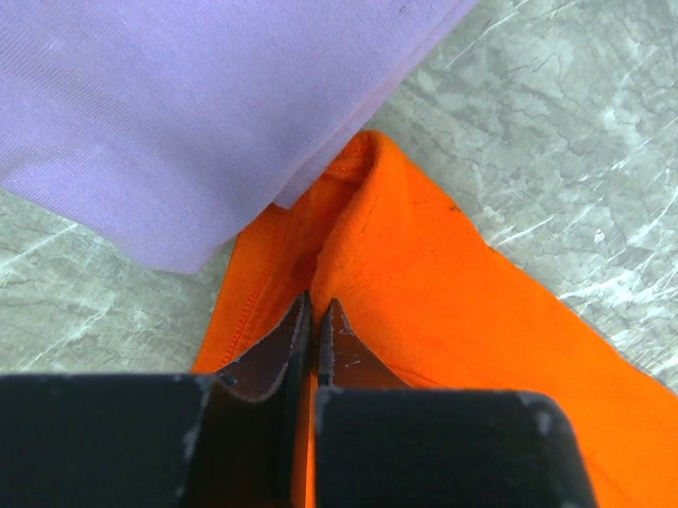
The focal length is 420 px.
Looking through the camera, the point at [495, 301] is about 20.2 cm away.
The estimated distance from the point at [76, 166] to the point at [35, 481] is 10.2 cm.
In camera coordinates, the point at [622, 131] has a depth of 19.3 cm.
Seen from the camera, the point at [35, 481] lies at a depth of 2.9 cm.
